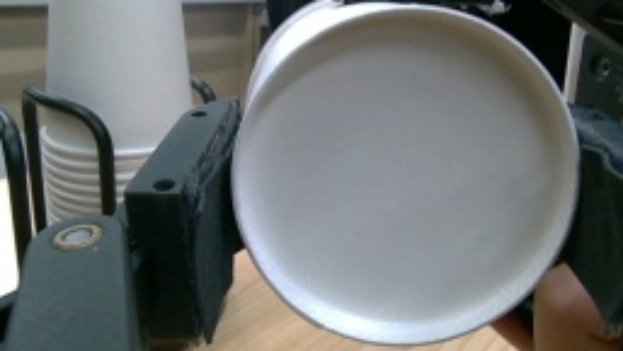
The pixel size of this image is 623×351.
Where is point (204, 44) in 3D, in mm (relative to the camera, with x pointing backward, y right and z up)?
(-1814, -368, 456)

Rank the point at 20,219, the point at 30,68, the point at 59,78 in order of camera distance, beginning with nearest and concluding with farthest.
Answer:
the point at 20,219, the point at 59,78, the point at 30,68

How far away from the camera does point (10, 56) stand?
140.3 cm

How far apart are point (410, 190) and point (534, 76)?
28 mm

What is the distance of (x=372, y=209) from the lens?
0.296 feet

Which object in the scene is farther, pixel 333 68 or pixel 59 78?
pixel 59 78

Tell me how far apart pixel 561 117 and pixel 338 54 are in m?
0.039

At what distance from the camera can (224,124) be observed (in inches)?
3.88

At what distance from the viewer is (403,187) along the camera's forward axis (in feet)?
0.293

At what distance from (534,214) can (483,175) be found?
11 mm

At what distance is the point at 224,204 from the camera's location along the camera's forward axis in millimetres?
93

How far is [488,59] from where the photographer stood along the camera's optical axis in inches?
3.37

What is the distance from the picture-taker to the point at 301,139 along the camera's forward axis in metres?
0.089

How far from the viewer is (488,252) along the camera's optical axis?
9.0cm

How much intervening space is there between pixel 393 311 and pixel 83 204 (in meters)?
0.201

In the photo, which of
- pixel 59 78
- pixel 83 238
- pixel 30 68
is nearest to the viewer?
pixel 83 238

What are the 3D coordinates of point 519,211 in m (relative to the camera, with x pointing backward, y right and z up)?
(-0.089, 0.036, -0.006)

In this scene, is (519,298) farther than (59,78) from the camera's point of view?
No

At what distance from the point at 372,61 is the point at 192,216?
3.8 centimetres

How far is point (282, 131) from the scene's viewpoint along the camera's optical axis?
3.51 inches

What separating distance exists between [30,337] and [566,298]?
0.365ft

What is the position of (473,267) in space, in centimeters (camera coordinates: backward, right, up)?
(-9.0, 2.8, -1.6)
